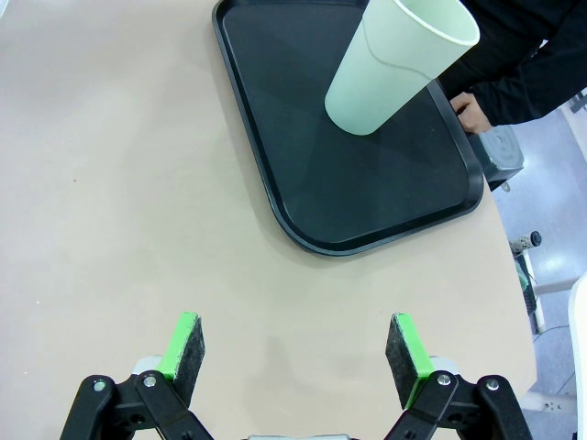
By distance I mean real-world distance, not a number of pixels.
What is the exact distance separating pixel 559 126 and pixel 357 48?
289.4 centimetres

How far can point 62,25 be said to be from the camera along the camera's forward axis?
28.7 centimetres

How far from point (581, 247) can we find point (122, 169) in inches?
103.28

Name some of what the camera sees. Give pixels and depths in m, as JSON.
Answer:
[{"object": "tumbler", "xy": [399, 64], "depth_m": 0.223}]

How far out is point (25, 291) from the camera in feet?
0.711

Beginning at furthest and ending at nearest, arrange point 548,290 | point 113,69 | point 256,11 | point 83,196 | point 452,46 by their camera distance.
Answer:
point 548,290 → point 256,11 → point 113,69 → point 83,196 → point 452,46

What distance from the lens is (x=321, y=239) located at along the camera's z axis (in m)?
0.293

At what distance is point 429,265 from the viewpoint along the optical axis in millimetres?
320

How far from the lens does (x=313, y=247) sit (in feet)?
0.920

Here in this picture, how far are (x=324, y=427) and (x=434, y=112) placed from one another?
37.7 cm

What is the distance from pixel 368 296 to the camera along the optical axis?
295 millimetres

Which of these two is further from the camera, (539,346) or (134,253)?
(539,346)

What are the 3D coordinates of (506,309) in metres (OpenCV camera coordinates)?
(0.256, 0.099, 0.334)

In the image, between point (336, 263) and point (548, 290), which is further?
point (548, 290)

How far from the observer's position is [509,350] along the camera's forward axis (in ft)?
1.054

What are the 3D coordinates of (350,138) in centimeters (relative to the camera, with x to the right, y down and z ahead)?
(5.8, -9.1, 33.1)

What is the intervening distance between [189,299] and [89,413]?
0.623 feet

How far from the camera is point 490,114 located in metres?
0.478
